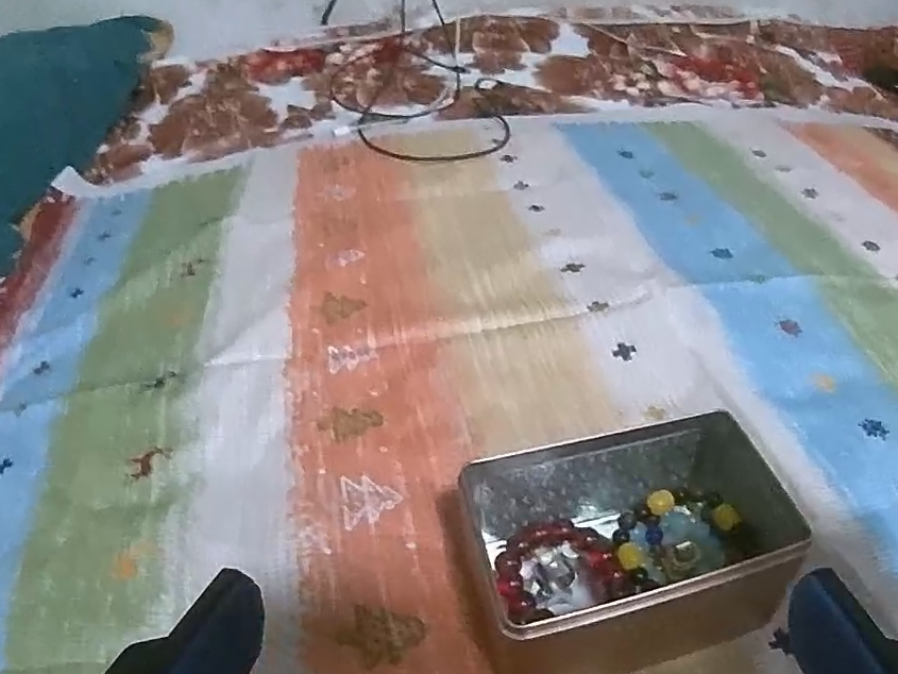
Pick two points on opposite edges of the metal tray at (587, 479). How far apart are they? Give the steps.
Actual size ~ 11.1 cm
Edges: (613, 433), (666, 660)
Size in the image = sqrt((666 - 613)**2 + (660 - 433)**2) = 233 px
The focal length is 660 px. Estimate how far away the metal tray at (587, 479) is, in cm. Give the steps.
Depth = focal length * actual size / size in the image = 660 * 11.1 / 233 = 31.4 cm
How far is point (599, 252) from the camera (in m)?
0.551
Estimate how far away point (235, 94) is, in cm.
83.7
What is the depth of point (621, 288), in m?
0.510
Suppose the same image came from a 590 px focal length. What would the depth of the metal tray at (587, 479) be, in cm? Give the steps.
Depth = focal length * actual size / size in the image = 590 * 11.1 / 233 = 28.1 cm
